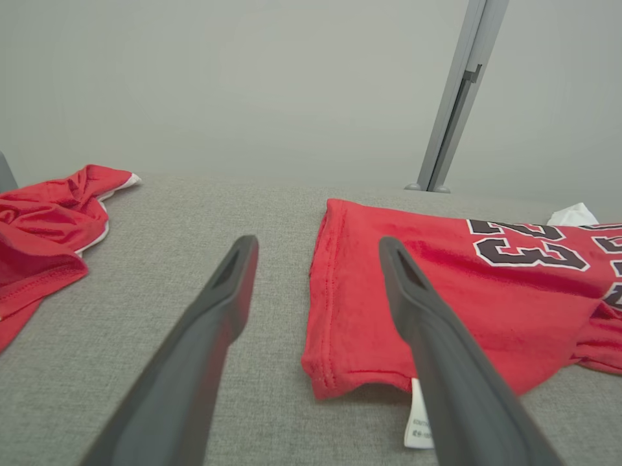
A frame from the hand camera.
Prompt: How far is the jersey seen at (497, 291) to the surface at (230, 34), in centimeters? Just the number.
Response: 59.7

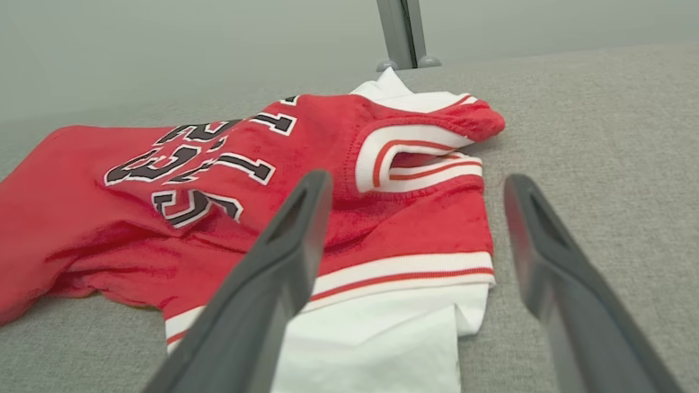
Prompt: How far is the surface at (512, 154) to the surface at (93, 119), in centimeters? Just the number.
Response: 44.4

